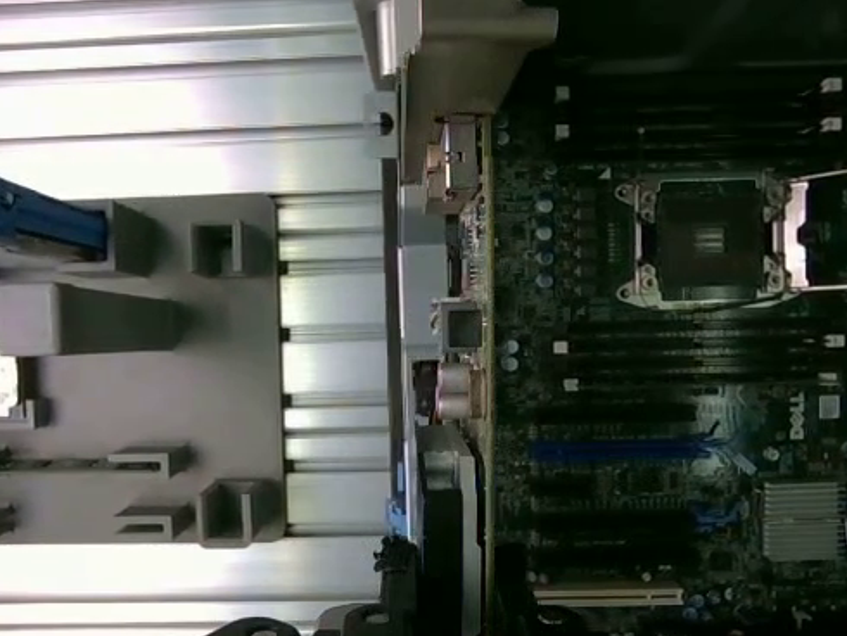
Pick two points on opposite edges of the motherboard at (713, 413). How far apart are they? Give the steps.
Real size ≈ 30.6 cm
Opposite edges: (713, 75), (713, 617)
Apparent size = 617 - 75 = 542 px
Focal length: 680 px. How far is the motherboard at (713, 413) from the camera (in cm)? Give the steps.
Depth = focal length * real size / apparent size = 680 * 30.6 / 542 = 38.4 cm
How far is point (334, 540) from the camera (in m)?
0.414
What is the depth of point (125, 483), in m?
0.413
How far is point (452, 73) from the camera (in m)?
0.125
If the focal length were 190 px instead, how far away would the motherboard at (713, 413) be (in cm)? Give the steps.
Depth = focal length * real size / apparent size = 190 * 30.6 / 542 = 10.7 cm
